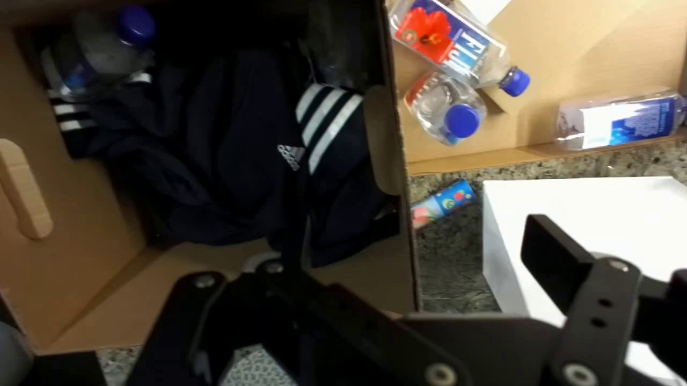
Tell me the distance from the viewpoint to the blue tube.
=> 56.5 cm
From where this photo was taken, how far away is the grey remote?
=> This image doesn't seem to have a grey remote in it.
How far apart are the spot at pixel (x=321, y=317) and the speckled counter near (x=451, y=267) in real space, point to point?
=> 56.1 cm
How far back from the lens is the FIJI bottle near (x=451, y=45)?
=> 43.4 cm
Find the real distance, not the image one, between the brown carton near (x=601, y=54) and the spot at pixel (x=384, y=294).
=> 42.6 cm
